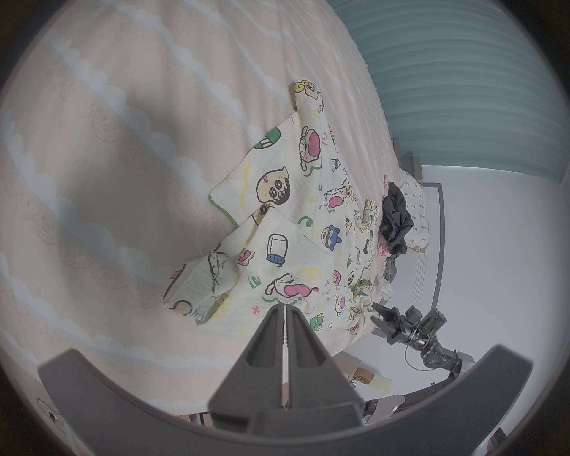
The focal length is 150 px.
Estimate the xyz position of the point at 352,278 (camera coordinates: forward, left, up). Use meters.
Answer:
(0.379, -0.181, -0.135)

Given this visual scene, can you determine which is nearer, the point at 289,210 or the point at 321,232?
the point at 289,210

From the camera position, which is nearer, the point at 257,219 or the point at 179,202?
the point at 179,202

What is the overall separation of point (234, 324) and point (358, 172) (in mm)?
419

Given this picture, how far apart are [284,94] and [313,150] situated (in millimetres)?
88

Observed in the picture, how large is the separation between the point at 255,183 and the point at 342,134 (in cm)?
27.0

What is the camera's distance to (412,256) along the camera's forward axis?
107.1 centimetres

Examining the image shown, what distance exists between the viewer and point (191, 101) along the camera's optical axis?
0.094 meters

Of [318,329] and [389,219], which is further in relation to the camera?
[389,219]

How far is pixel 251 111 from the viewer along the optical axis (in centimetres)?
13.6

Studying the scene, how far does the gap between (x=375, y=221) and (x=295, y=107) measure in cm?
47.2

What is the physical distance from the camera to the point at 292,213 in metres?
0.171

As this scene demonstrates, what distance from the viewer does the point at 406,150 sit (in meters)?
1.361

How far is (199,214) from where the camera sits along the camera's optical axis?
0.115 meters

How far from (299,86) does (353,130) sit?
0.253m

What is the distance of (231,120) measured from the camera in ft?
0.404

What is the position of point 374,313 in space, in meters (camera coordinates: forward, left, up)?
(0.369, -0.260, -0.246)

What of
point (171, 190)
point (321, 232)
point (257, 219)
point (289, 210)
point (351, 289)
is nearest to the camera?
point (171, 190)

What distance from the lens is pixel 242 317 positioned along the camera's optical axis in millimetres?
130

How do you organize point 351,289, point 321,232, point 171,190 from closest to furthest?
point 171,190, point 321,232, point 351,289

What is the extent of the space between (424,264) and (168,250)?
157.3 centimetres

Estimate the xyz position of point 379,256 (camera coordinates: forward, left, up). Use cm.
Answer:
(66.1, -45.4, -13.8)

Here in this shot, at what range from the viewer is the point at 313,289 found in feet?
0.516
